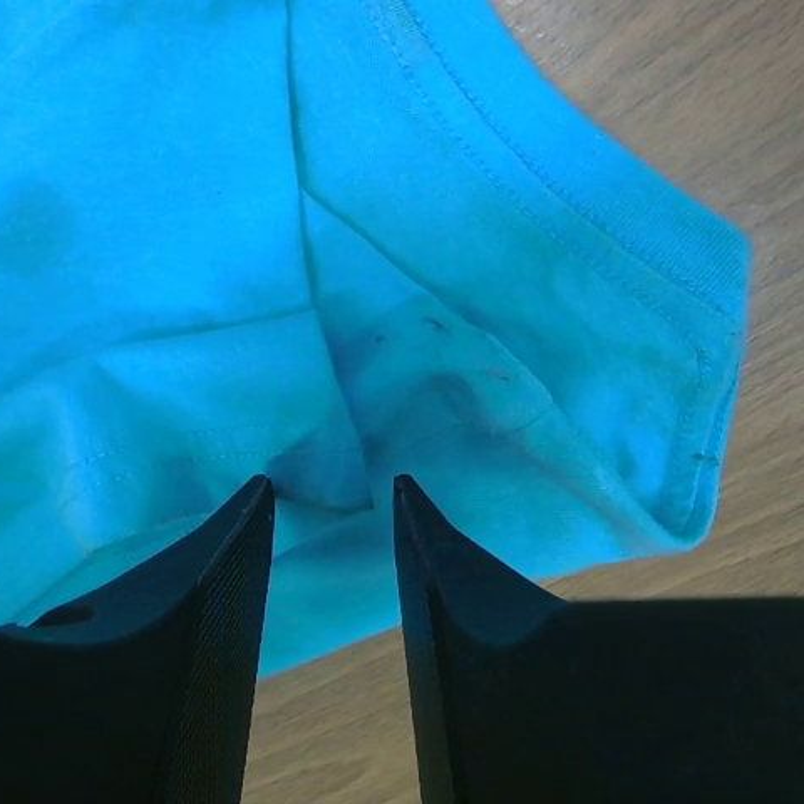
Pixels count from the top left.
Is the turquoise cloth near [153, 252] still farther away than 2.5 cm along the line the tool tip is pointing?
yes
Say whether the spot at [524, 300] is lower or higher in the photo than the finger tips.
The spot at [524, 300] is higher in the photo.
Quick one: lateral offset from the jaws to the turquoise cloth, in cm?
I'd say 4.0 cm left.
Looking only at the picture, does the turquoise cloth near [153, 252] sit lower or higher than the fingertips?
In the picture, the turquoise cloth near [153, 252] appears higher than the fingertips.
